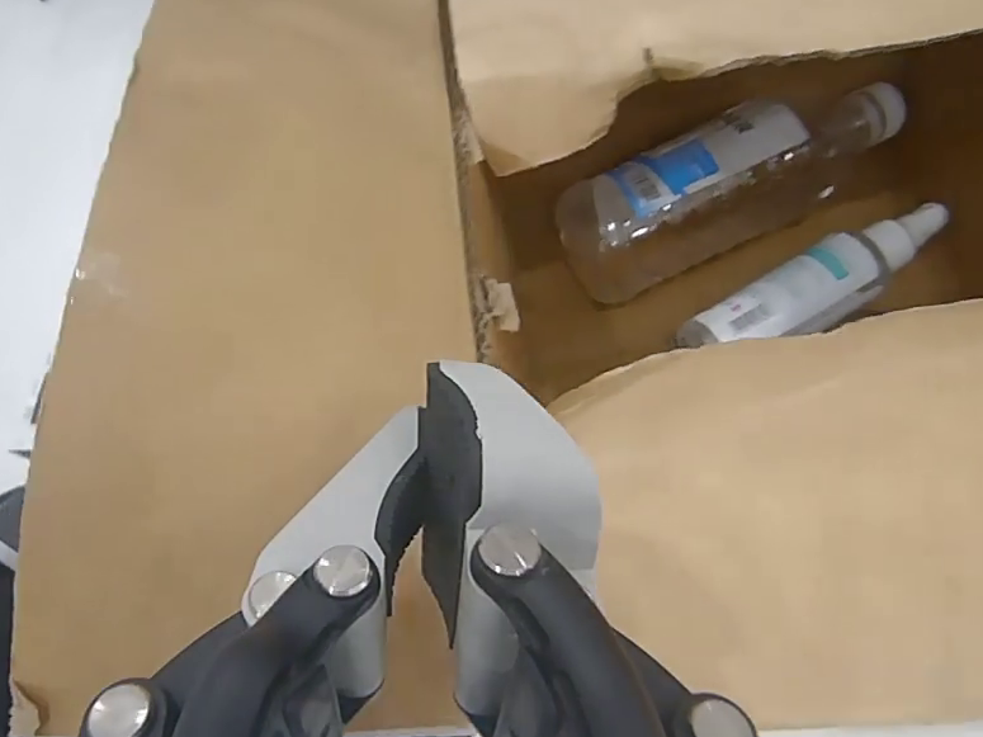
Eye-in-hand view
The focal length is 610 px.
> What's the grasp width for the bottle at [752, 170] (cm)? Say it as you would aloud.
six centimetres
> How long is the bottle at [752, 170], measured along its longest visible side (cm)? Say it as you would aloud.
nineteen centimetres
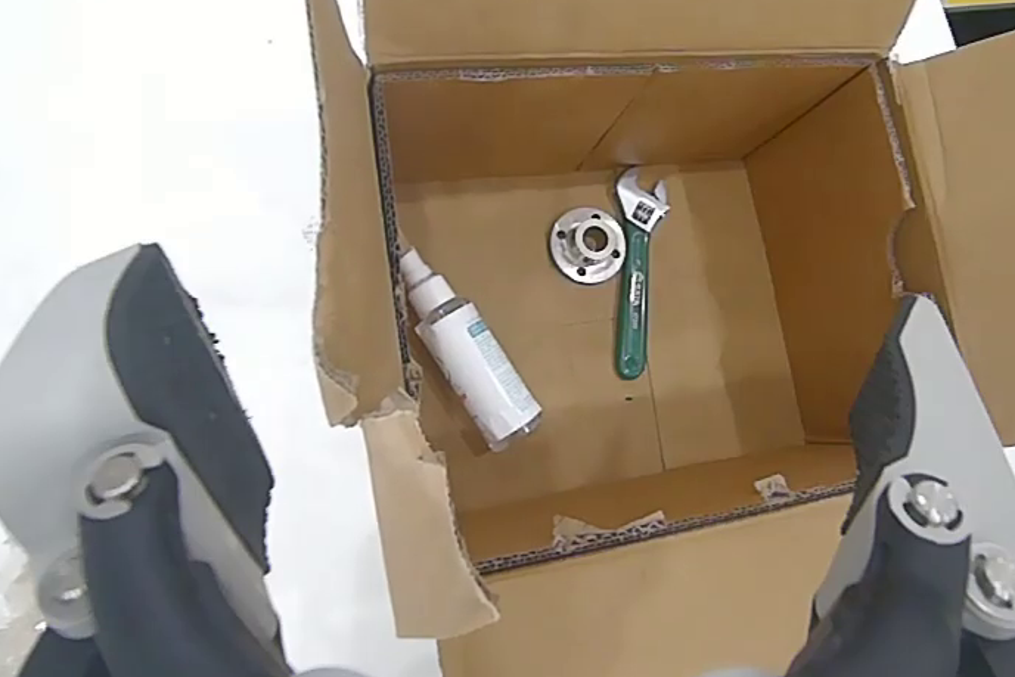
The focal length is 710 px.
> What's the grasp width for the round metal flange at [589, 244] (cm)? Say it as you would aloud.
five centimetres
